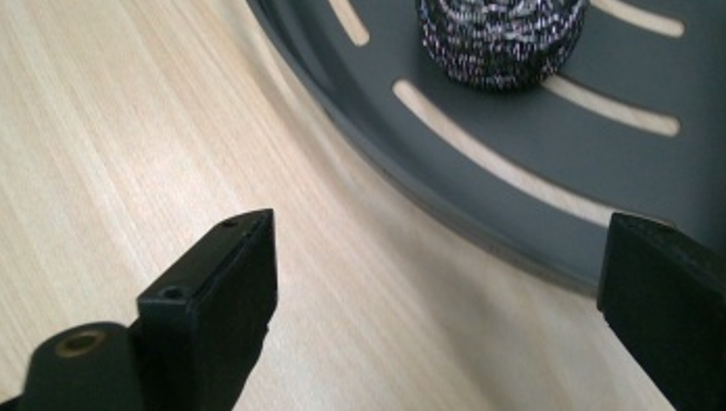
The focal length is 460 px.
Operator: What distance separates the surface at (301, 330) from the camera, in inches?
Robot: Roughly 6.8 in from the viewpoint.
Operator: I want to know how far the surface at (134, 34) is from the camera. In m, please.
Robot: Approximately 0.202 m.
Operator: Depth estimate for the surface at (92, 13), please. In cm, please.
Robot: 20.7 cm, roughly.
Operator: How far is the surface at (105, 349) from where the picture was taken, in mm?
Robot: Looks like 63 mm.
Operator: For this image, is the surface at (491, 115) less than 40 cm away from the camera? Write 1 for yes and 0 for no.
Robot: 1
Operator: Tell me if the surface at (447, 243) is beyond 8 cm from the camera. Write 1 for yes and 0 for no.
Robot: 1
